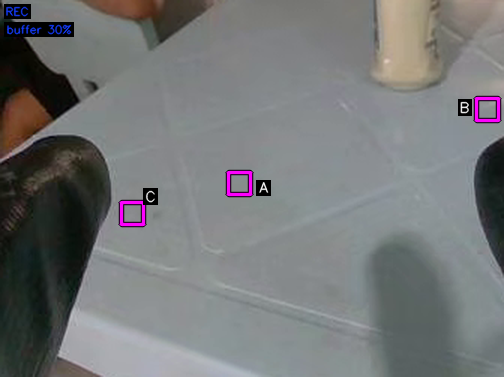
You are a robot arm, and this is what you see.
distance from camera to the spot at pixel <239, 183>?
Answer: 313 millimetres
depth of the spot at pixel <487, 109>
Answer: 343 millimetres
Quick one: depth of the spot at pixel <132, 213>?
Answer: 304 millimetres
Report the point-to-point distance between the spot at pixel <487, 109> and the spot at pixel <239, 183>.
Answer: 149 millimetres
